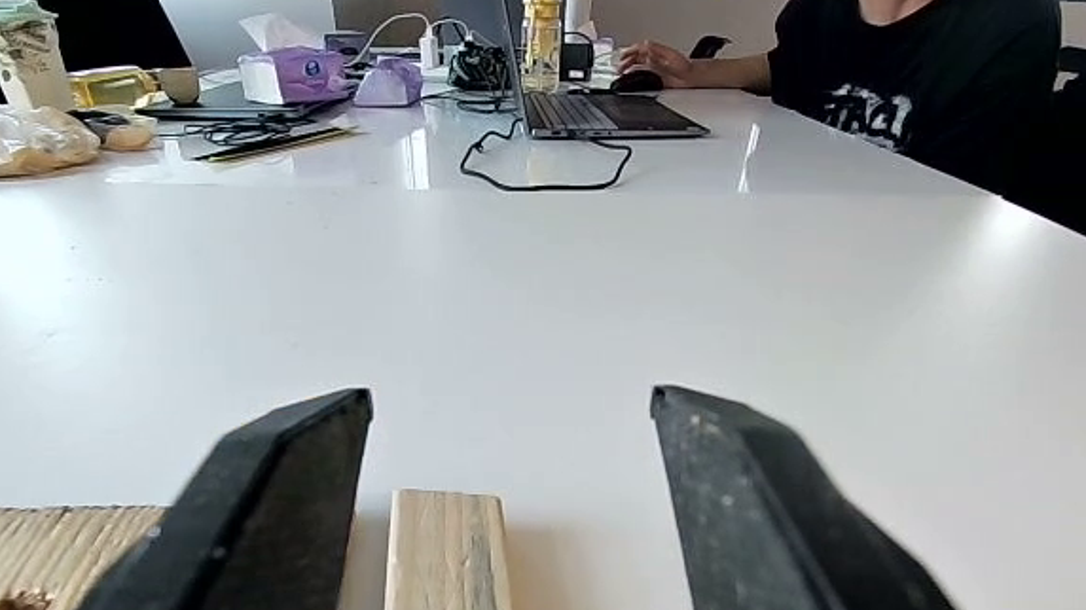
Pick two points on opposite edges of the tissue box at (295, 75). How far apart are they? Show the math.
Physical size ≈ 13.8 cm
Edge pixels: (241, 75), (343, 75)
Size in pixels = 343 - 241 = 102 px
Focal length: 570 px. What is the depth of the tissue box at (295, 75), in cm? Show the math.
Distance from the camera = focal length * physical size / size in pixels = 570 * 13.8 / 102 = 77.1 cm
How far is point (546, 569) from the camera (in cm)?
16.6
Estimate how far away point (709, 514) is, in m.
0.076
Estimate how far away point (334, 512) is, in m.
0.085
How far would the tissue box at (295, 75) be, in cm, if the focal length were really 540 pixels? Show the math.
Distance from the camera = focal length * physical size / size in pixels = 540 * 13.8 / 102 = 73.1 cm
